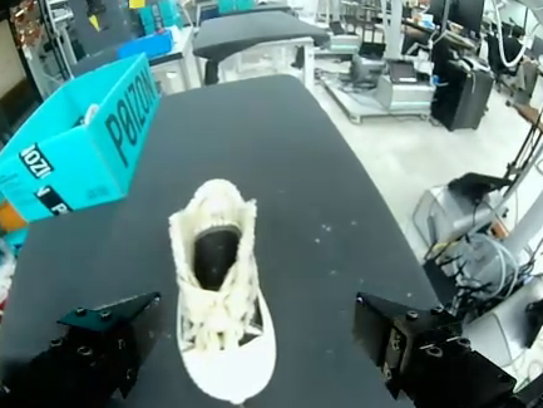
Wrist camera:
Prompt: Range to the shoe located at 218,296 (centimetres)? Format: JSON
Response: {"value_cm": 20.8}

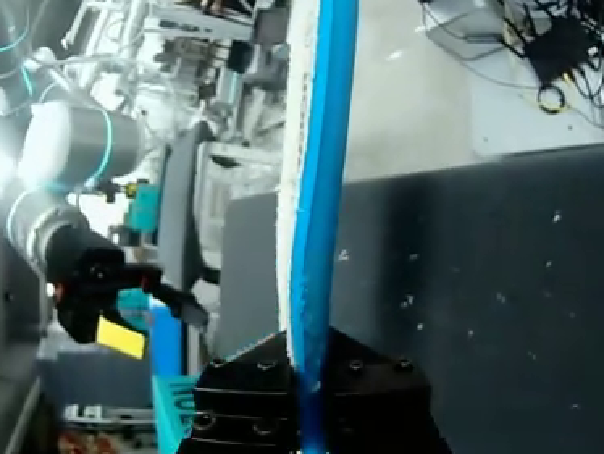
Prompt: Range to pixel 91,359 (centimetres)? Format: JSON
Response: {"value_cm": 144.2}

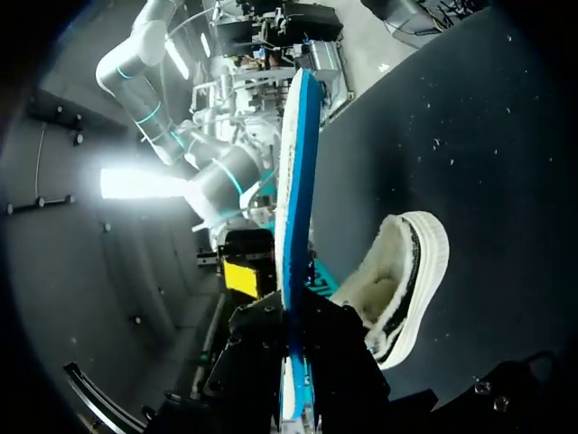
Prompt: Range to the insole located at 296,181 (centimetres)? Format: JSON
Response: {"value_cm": 7.4}

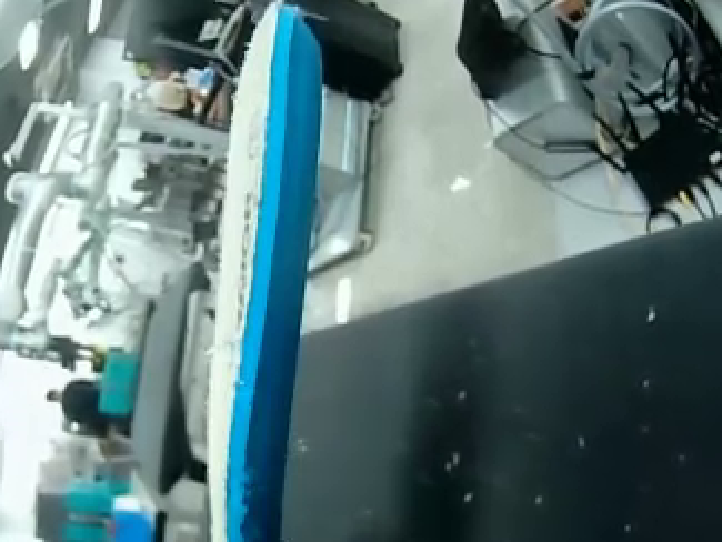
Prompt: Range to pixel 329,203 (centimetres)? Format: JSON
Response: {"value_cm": 220.4}

